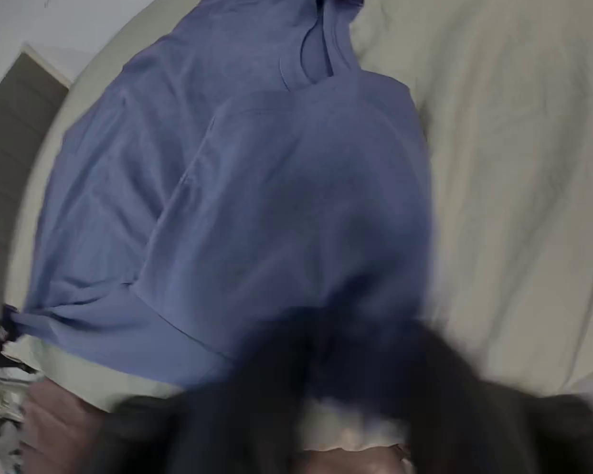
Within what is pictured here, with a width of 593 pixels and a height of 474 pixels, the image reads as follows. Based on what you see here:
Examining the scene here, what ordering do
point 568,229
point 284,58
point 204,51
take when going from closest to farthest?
1. point 568,229
2. point 284,58
3. point 204,51

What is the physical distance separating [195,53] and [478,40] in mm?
320

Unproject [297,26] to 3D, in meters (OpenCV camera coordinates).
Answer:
(-0.009, -0.206, 0.215)

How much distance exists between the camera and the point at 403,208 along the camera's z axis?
0.106 m

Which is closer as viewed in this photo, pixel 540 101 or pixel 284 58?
pixel 540 101

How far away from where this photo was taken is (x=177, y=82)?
272mm

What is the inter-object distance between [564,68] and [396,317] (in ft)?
0.699

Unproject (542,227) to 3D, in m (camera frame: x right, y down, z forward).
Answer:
(0.124, 0.000, 0.099)

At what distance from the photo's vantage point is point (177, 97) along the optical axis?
25.8cm

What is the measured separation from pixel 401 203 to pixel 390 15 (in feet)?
0.640

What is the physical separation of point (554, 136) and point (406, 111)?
9.8cm

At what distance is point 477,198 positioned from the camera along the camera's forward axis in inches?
4.63

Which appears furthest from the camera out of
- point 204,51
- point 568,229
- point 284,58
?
point 204,51

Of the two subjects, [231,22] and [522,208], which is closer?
[522,208]

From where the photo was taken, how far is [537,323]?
3.62 inches

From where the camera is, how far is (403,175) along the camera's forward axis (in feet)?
0.352

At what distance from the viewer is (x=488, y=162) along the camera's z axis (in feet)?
0.386

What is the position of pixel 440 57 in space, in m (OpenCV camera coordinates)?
(0.099, -0.128, 0.144)

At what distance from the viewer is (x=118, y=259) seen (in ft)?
0.731

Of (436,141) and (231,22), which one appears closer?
(436,141)

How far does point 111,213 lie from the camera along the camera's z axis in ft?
0.800

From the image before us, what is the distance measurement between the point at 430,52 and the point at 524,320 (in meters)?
0.187

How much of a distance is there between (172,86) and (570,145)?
38.4 cm
